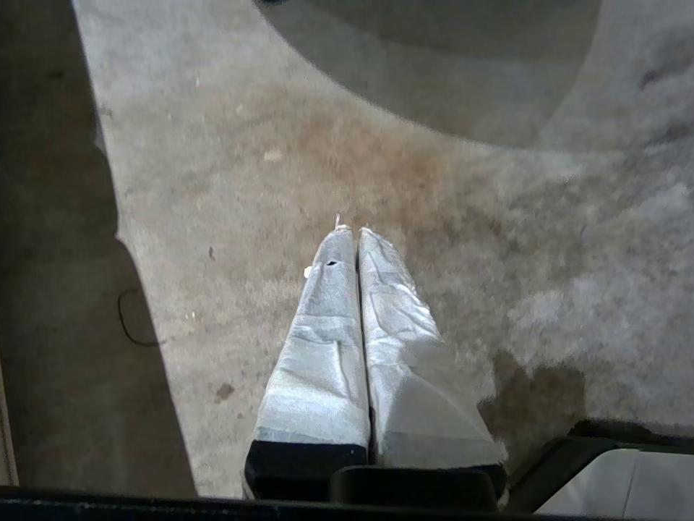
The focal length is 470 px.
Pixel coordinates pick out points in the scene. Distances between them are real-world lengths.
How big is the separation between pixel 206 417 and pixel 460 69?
0.65m

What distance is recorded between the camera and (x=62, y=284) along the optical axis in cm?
63.9

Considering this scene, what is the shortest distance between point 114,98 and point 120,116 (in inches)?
1.30

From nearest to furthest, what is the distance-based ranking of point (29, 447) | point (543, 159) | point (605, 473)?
point (605, 473)
point (29, 447)
point (543, 159)

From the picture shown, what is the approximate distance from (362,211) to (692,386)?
1.647 feet

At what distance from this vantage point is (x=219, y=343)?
635 mm

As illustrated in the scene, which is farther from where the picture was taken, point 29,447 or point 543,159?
point 543,159

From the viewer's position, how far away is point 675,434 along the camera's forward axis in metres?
0.64

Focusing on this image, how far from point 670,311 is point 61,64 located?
99.2 cm

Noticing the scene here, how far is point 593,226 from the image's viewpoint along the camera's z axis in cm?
70.5

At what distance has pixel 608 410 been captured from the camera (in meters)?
0.64

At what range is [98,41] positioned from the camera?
736 mm

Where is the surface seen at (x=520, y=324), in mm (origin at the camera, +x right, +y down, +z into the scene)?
(237, 89, 665)

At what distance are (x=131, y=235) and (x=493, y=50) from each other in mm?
634

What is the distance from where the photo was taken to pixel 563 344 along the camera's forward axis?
66.2cm

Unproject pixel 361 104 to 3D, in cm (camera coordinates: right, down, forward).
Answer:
(1.9, -24.1, 73.3)

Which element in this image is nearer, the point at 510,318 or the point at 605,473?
the point at 605,473

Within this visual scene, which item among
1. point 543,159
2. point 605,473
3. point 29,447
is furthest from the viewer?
point 543,159

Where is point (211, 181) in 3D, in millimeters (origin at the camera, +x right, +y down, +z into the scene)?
(-206, -118, 690)

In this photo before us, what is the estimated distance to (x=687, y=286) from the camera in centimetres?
69.0

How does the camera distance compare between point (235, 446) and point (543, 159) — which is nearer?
point (235, 446)

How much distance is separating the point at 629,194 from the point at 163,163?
69.5 centimetres

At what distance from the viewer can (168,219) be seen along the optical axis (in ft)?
2.21
